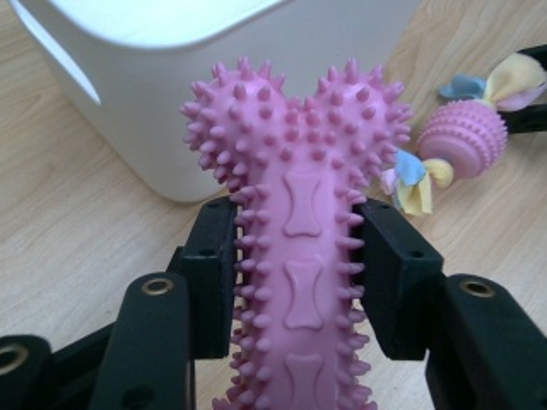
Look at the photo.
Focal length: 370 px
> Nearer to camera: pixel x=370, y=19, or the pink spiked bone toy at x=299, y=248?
The pink spiked bone toy at x=299, y=248.
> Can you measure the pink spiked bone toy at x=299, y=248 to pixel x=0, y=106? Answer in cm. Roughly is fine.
30 cm.
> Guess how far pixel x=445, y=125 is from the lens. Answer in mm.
262 mm.
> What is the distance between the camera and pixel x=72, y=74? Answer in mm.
189 mm.
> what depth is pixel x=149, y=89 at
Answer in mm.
143 mm.
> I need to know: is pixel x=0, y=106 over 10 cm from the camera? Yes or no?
Yes.
